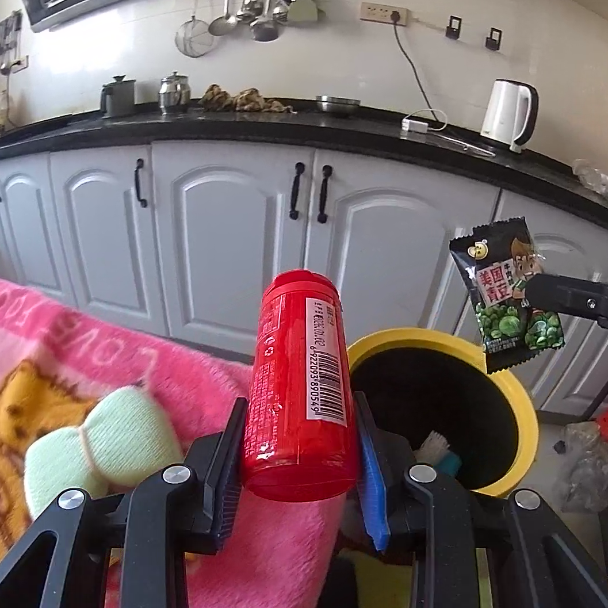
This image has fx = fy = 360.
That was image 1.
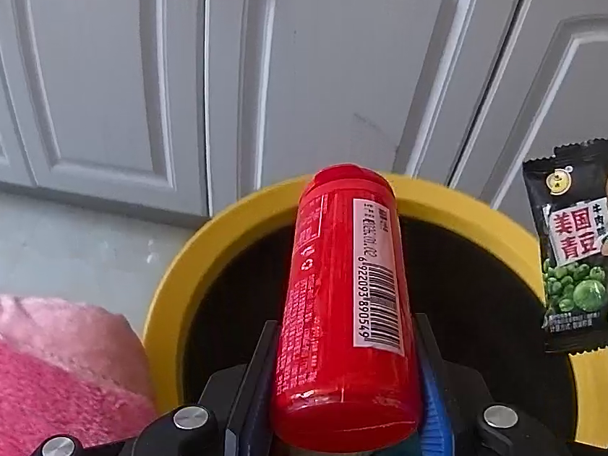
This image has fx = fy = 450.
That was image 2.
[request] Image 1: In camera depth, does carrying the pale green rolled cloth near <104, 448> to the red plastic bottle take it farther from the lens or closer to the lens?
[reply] closer
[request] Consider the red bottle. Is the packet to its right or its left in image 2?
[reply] right
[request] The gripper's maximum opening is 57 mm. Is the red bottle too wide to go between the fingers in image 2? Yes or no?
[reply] No
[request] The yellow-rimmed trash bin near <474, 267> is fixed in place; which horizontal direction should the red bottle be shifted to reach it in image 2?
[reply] right
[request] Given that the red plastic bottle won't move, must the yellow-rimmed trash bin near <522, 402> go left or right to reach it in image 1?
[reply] left
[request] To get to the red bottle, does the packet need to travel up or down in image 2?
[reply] down
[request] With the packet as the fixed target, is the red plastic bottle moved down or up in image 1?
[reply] up
